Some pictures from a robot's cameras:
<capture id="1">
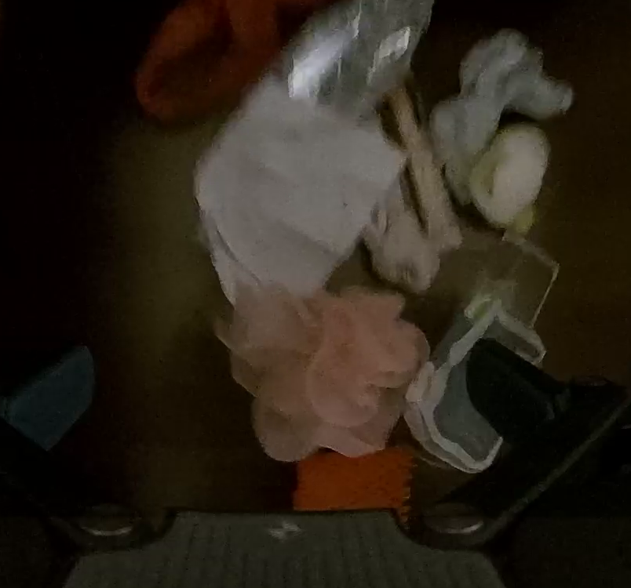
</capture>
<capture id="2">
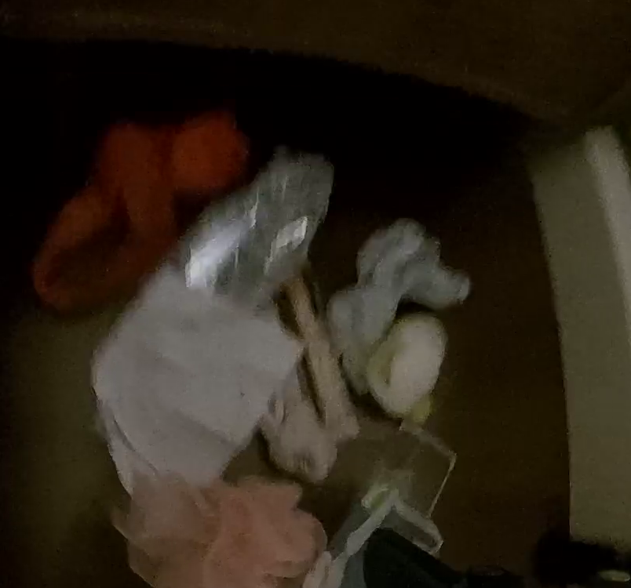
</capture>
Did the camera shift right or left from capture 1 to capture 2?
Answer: right
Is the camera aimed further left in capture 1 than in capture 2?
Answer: yes
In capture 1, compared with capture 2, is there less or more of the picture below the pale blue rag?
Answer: more
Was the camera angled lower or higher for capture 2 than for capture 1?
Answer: higher
